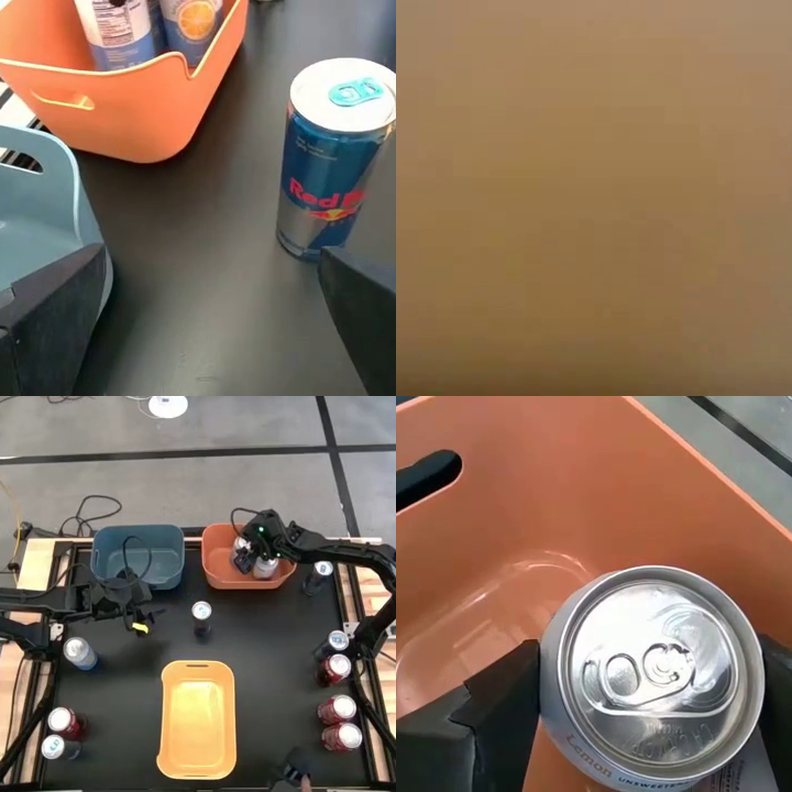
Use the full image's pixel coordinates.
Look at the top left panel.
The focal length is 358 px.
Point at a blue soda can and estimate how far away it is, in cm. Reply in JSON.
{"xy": [335, 154], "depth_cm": 16.8}
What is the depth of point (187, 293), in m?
0.27
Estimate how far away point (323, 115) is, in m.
0.16
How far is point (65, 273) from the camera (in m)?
0.08
